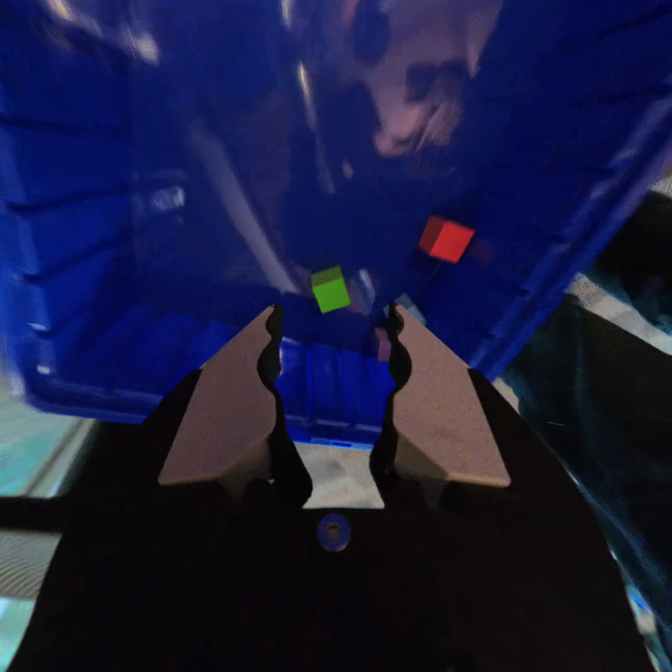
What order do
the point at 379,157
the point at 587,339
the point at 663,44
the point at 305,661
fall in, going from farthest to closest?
the point at 587,339 → the point at 379,157 → the point at 663,44 → the point at 305,661

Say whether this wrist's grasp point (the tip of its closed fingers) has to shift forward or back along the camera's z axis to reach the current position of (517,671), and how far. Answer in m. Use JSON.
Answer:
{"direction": "back", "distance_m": 0.115}

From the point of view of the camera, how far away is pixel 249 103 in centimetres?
17.4

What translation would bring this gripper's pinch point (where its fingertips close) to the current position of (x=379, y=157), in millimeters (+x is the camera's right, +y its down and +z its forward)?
(31, -109, 46)

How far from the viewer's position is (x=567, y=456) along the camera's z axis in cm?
32.3

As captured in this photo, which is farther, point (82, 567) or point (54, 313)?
point (54, 313)

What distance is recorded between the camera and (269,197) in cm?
20.3

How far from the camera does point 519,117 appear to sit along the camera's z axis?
191 mm

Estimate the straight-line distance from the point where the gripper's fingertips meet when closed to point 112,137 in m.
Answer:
0.160

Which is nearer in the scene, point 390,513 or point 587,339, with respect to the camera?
point 390,513

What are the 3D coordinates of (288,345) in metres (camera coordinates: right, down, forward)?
(-0.044, 0.009, 0.263)

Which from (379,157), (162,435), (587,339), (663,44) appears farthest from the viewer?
(587,339)

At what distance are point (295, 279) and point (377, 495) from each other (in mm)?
1617

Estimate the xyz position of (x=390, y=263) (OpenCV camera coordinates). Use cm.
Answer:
(4.6, -6.2, 24.1)

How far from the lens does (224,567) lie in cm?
4.5

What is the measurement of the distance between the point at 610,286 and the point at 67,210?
667 mm

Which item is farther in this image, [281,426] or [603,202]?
[603,202]

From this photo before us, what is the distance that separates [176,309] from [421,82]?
244mm

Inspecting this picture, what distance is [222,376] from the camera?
89mm

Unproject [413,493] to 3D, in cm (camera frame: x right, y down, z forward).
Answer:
(1.6, 3.2, 5.8)

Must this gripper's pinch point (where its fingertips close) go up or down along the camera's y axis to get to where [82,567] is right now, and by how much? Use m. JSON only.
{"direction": "down", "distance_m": 0.055}

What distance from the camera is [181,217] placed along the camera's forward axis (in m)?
0.203

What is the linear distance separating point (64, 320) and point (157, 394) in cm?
6.4

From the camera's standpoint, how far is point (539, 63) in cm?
18.0

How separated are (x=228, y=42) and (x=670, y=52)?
0.692 ft

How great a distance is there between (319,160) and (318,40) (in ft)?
0.193

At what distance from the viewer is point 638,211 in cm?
41.8
